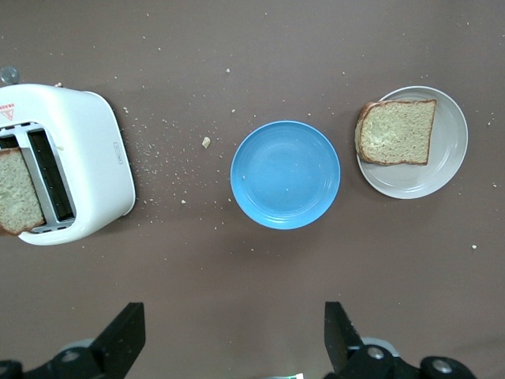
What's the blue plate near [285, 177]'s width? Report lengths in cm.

About 19.6 cm, judging by the image.

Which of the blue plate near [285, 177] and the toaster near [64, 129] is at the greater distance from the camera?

The blue plate, it's more distant.

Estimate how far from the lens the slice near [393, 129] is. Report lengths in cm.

The camera is 52.0 cm from the slice near [393, 129].

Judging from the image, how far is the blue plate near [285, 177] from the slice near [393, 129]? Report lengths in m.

0.203 m

